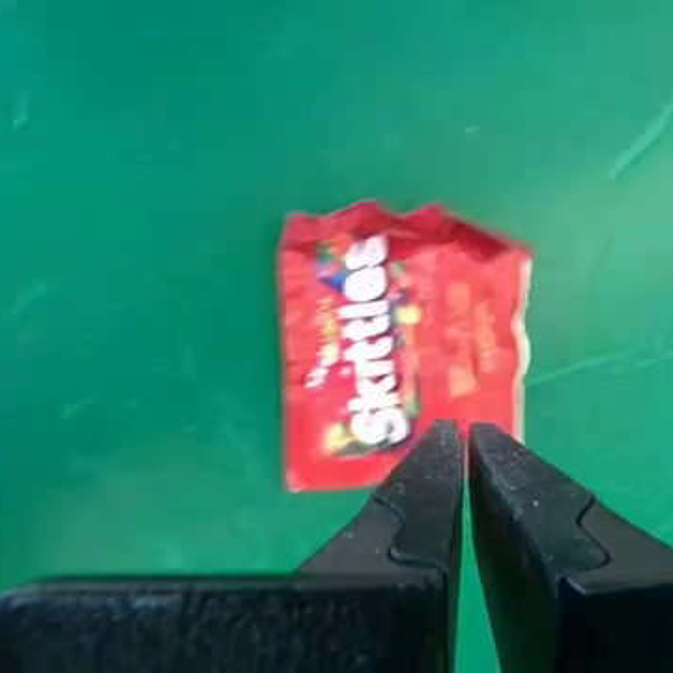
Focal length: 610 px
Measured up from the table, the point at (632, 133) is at 0cm.
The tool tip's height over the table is 7cm.
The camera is 17cm above the table.
